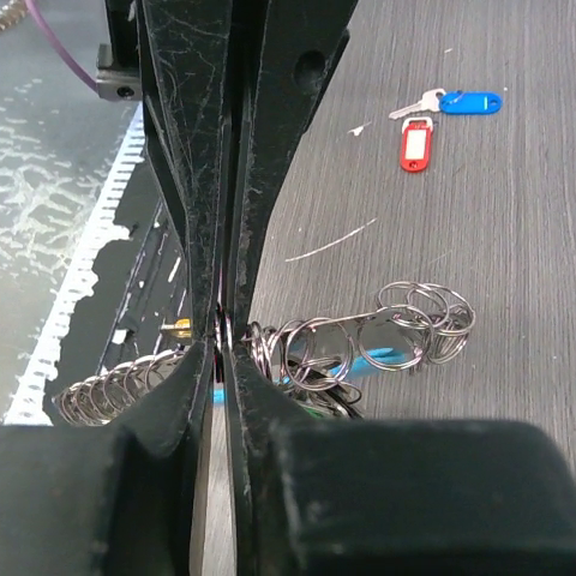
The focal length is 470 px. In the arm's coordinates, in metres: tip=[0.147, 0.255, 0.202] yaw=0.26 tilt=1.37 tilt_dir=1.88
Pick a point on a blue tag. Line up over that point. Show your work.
Blue tag: pixel (456, 102)
Going straight down, the gripper lands at: (218, 349)
Error right in the image ≈ 0.170 m
Error up in the image ≈ 0.282 m
Image right, in the arm's axes = (cos(yaw), sin(yaw)) = (cos(0.26), sin(0.26)) = (0.966, 0.257)
Image up, in the arm's axes = (-sin(yaw), cos(yaw)) = (-0.257, 0.966)
Move = error right * image right + error up * image up = 0.170 * (0.966, 0.257) + 0.282 * (-0.257, 0.966) = (0.092, 0.316) m
New position = tip + move = (0.147, 0.255) + (0.092, 0.316) = (0.239, 0.571) m
Length of the move = sqrt(0.092^2 + 0.316^2) = 0.329 m
Lined up already (within 0.02 m)? 0.329 >= 0.02, so no
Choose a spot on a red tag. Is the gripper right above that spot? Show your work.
Red tag: pixel (417, 129)
Going straight down, the gripper lands at: (218, 349)
Error right in the image ≈ 0.132 m
Error up in the image ≈ 0.257 m
Image right, in the arm's axes = (cos(yaw), sin(yaw)) = (cos(0.26), sin(0.26)) = (0.966, 0.257)
Image up, in the arm's axes = (-sin(yaw), cos(yaw)) = (-0.257, 0.966)
Move = error right * image right + error up * image up = 0.132 * (0.966, 0.257) + 0.257 * (-0.257, 0.966) = (0.061, 0.282) m
New position = tip + move = (0.147, 0.255) + (0.061, 0.282) = (0.208, 0.537) m
Length of the move = sqrt(0.061^2 + 0.282^2) = 0.289 m
Lined up (within 0.02 m)? 0.289 >= 0.02, so no
